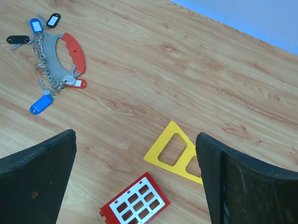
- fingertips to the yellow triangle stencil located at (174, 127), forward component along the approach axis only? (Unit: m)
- ~0.145 m
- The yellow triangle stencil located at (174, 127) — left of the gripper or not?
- No
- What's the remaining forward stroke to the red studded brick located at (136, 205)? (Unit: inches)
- ~0.3 in
